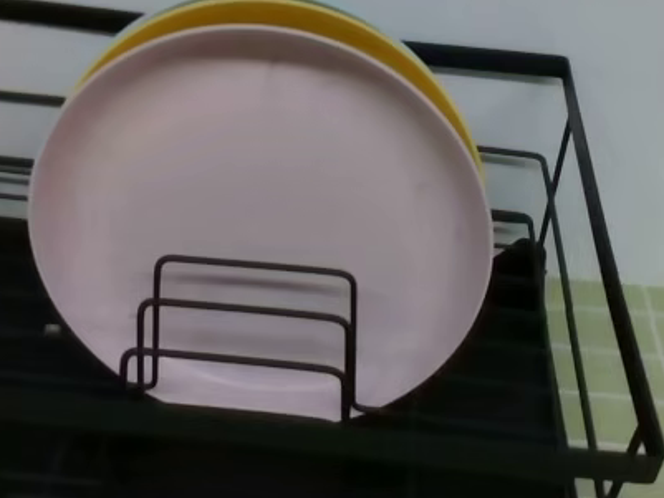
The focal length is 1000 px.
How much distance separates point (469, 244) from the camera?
417 millimetres

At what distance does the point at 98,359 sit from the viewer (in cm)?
44.7

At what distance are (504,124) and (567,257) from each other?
0.092 metres

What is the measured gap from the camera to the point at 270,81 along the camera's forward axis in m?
0.397

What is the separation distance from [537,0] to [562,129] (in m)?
0.076

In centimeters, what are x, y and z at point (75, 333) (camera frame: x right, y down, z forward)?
(-11.2, 3.7, 43.7)

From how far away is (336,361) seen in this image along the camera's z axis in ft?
1.486

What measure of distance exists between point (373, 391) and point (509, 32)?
207mm

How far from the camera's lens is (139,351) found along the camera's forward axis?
0.431 meters

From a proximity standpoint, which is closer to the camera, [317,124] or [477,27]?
[317,124]

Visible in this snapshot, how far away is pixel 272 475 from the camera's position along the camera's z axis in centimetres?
42.9

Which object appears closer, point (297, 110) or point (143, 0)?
point (297, 110)

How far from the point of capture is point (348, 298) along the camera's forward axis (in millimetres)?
438

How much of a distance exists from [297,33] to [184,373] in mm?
166

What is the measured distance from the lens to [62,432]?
438mm

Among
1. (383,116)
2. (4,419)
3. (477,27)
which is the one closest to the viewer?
(4,419)

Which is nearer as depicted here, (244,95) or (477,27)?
(244,95)

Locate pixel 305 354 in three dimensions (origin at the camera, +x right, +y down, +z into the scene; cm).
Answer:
(-1.2, 4.8, 45.6)

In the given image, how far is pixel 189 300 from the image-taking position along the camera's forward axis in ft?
1.437

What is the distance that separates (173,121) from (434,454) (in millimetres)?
182

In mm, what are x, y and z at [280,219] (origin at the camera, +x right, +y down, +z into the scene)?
(-22, -13, 425)

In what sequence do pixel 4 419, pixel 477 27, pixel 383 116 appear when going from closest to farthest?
pixel 4 419
pixel 383 116
pixel 477 27
